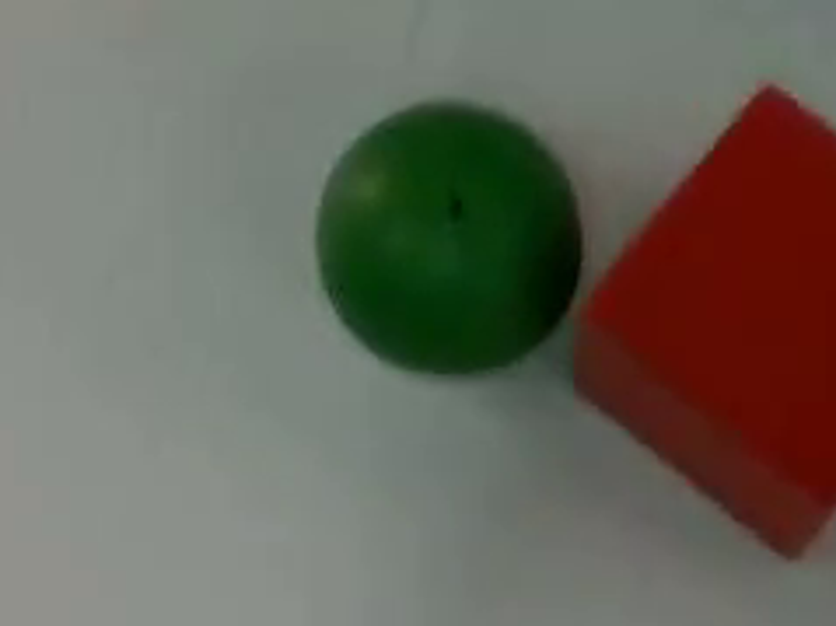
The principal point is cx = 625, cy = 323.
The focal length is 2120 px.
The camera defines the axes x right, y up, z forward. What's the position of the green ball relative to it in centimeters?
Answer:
(-2.8, 1.3, 33.3)
